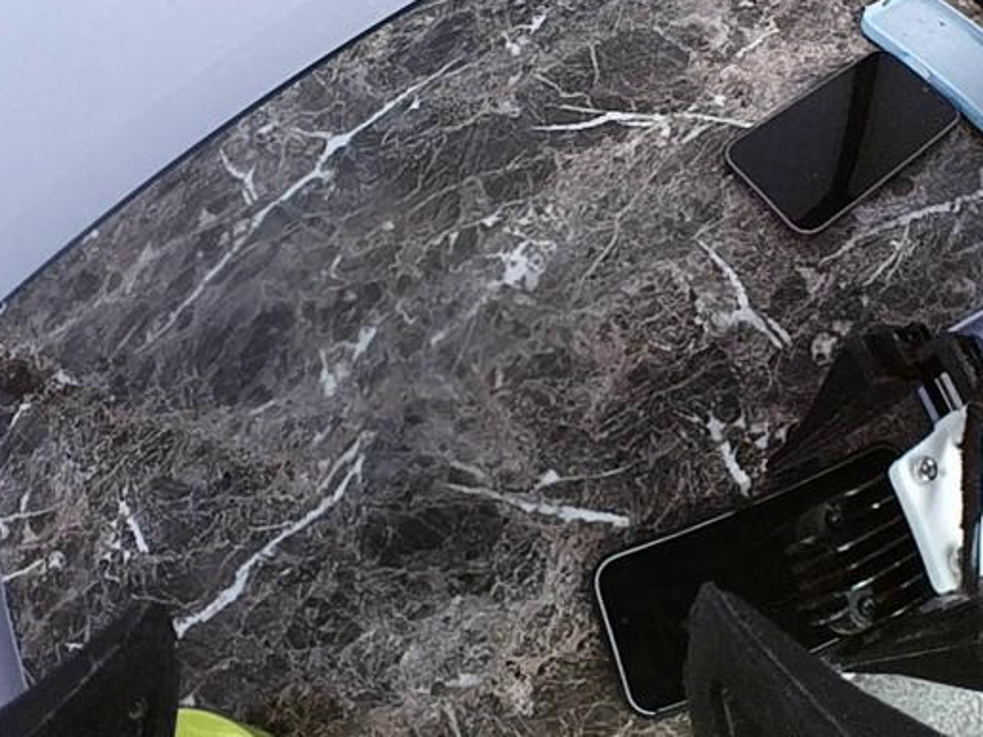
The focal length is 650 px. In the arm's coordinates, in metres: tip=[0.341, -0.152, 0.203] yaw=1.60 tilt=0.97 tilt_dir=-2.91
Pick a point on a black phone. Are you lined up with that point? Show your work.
Black phone: pixel (835, 143)
Where the gripper would land if it went straight down: (562, 635)
Offset right in the picture: about 0.184 m
Offset up in the picture: about 0.224 m
Picture right, in the arm's axes = (cos(yaw), sin(yaw)) = (cos(1.60), sin(1.60)) = (-0.029, 1.000)
Picture up, in the arm's axes = (-sin(yaw), cos(yaw)) = (-1.000, -0.029)
Move = offset right * picture right + offset up * picture up = 0.184 * (-0.029, 1.000) + 0.224 * (-1.000, -0.029) = (-0.229, 0.178) m
Target = tip + move = (0.341, -0.152) + (-0.229, 0.178) = (0.112, 0.026) m
Length of the move = sqrt((-0.229)^2 + 0.178^2) = 0.290 m
Lined up (within 0.02 m)? 0.290 >= 0.02, so no
